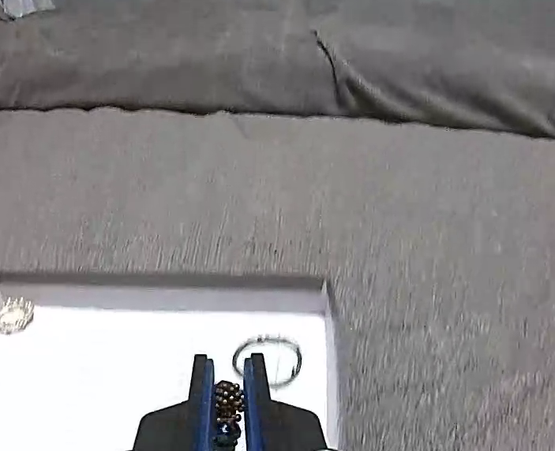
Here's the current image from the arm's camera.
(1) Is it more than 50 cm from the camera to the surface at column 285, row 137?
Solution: Yes.
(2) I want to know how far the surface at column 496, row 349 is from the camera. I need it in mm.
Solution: It's about 323 mm away.
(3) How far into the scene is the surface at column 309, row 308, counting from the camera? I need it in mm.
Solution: Roughly 364 mm.
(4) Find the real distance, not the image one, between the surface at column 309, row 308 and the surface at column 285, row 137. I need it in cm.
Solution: I get 38.9 cm.
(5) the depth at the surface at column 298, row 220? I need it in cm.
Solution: Somewhere near 50.0 cm.
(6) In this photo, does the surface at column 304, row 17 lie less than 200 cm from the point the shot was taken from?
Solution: Yes.
